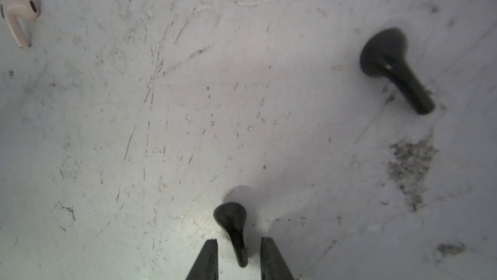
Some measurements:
Query: Suppose a haze effect is added that grows stronger toward the bottom of the picture; which of the pink earbud seen at (19, 8) or the black earbud seen at (232, 216) looks hazier?
Result: the black earbud
Query: After the wrist spins the camera half a turn around its viewing axis, where would the pink earbud seen at (19, 8) be relative to the black earbud seen at (232, 216): left or right?
Result: right
Query: In a swap of the black earbud seen at (232, 216) and the pink earbud seen at (19, 8), is the black earbud seen at (232, 216)'s trip across the image toward the left or right?
Result: left
